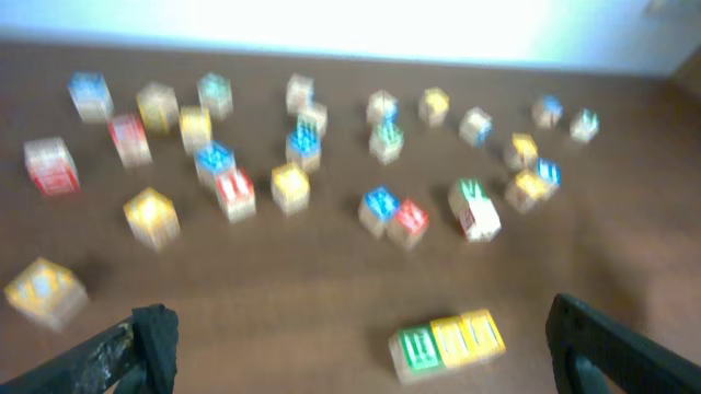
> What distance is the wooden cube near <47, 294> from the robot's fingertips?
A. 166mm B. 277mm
B.
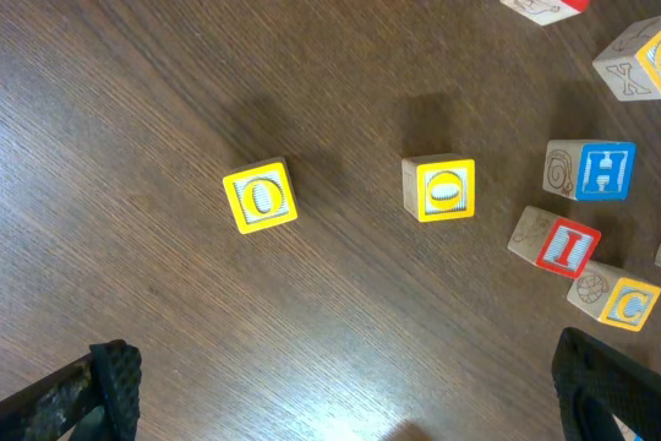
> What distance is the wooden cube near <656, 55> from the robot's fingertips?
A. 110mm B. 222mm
B.
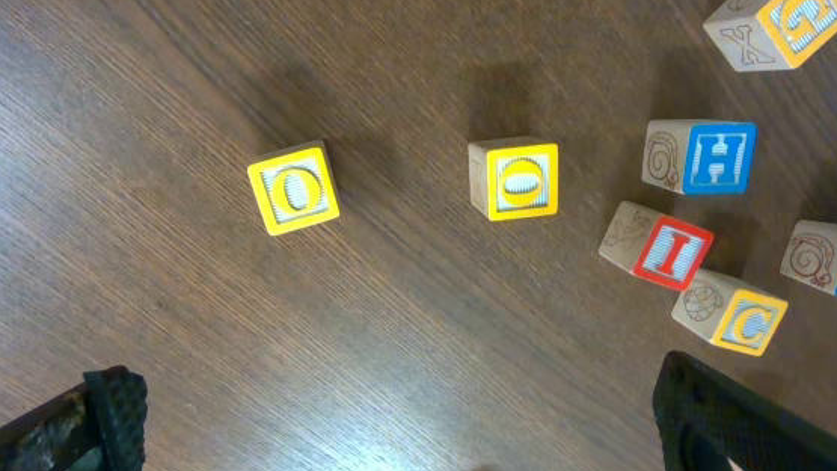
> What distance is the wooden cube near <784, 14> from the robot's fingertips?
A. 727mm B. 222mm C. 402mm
B.
